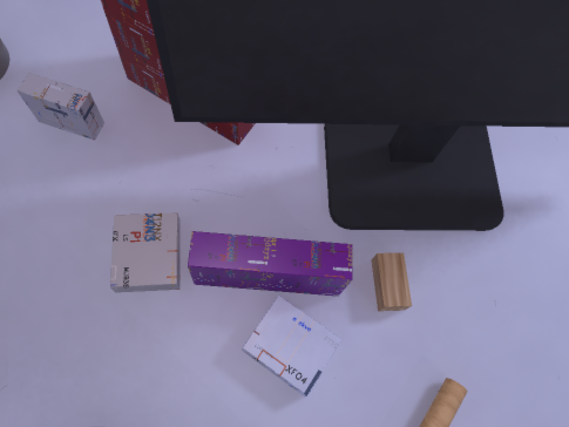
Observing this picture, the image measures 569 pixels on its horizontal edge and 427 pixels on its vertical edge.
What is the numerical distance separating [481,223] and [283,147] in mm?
266

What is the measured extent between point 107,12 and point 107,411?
44.4 cm

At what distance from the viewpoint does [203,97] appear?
502mm

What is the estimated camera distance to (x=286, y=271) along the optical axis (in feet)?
1.745

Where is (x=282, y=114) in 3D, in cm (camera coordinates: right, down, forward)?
(-0.3, -10.4, 53.6)

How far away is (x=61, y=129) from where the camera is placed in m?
0.663

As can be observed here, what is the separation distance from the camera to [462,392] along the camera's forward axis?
566mm

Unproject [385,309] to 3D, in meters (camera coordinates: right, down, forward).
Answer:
(0.115, 0.109, 0.600)

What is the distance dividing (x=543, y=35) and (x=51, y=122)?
0.566 m

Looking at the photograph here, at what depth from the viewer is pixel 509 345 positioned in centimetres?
61.2

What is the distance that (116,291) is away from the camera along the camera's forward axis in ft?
1.933

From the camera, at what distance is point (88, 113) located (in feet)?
2.025

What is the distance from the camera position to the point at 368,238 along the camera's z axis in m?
0.643

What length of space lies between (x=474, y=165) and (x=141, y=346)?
0.471m

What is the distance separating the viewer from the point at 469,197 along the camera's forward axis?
66.3cm

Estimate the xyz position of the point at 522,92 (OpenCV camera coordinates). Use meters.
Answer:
(0.232, -0.119, 0.510)
